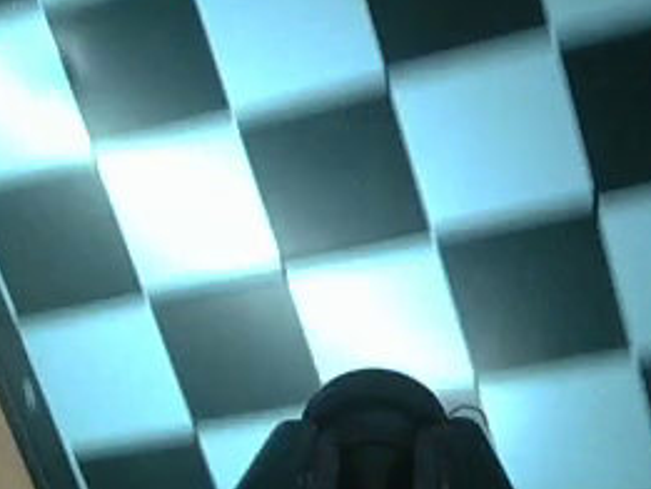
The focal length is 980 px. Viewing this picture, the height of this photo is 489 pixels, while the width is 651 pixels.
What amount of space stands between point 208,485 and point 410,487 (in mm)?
139

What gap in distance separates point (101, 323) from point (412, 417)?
130 millimetres

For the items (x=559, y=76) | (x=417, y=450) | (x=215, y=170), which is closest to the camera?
(x=417, y=450)

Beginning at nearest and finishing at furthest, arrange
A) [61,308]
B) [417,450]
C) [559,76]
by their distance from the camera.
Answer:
[417,450], [559,76], [61,308]

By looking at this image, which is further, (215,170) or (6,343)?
(6,343)

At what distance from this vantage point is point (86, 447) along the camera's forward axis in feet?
0.75

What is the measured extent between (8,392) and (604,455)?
131 millimetres

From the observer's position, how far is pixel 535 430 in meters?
0.20

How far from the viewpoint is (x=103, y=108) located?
0.20 meters

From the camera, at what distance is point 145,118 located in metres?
0.20

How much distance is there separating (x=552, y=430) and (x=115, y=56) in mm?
115

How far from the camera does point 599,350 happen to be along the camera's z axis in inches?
7.55

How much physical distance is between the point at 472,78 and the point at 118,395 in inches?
4.16

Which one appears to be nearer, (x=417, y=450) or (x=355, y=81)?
(x=417, y=450)

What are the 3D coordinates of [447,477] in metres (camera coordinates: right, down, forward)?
(0.010, 0.018, 0.080)

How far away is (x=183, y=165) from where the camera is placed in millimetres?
197

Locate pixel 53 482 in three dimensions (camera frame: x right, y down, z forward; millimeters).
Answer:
(-62, 54, 236)

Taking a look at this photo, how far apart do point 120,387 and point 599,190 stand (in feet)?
0.37

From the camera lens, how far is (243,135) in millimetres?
192

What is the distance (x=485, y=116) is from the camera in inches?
7.07

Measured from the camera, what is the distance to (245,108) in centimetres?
19.0

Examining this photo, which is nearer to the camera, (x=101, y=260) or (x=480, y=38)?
(x=480, y=38)

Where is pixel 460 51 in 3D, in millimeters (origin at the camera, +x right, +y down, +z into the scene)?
(25, -36, 176)
